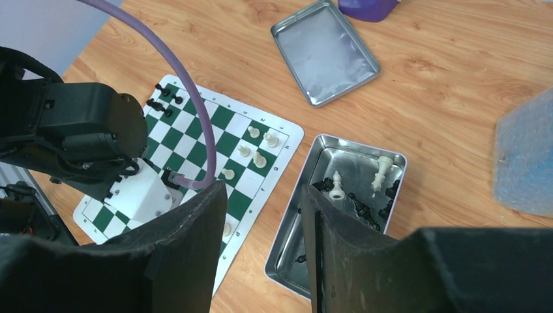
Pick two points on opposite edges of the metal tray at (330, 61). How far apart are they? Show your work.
Actual size: about 12.1 cm
Edges: (290, 69), (357, 33)
Apparent size = sqrt((357 - 290)^2 + (69 - 33)^2) = 76 px
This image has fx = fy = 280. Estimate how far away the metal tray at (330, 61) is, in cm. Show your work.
Depth = focal length * actual size / apparent size = 280 * 12.1 / 76 = 44.6 cm
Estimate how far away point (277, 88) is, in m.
0.473
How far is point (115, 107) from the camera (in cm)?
21.7
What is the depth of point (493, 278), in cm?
3.1
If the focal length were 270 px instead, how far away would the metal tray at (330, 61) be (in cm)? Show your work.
Depth = focal length * actual size / apparent size = 270 * 12.1 / 76 = 43.0 cm
